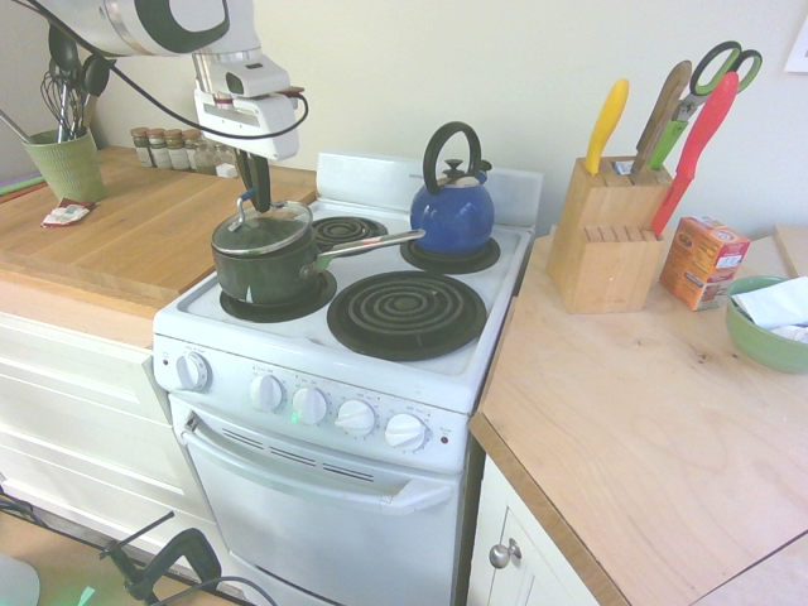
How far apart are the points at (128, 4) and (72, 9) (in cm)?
8.9
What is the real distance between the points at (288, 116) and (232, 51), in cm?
9.6
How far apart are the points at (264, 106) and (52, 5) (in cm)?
22.7
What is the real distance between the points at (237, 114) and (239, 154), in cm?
6.7
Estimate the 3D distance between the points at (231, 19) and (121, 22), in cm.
12.0
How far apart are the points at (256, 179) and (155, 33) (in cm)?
22.5
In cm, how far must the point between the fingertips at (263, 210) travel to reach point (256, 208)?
1.2
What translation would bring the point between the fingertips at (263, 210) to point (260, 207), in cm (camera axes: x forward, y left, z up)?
-1.5, -0.1, 0.1
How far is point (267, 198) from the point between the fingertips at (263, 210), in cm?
2.3
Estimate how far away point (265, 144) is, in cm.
62.3
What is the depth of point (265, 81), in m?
0.583
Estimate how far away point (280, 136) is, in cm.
60.9
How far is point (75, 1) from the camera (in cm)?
51.7
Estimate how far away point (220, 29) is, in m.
0.548
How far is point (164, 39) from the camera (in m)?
0.508
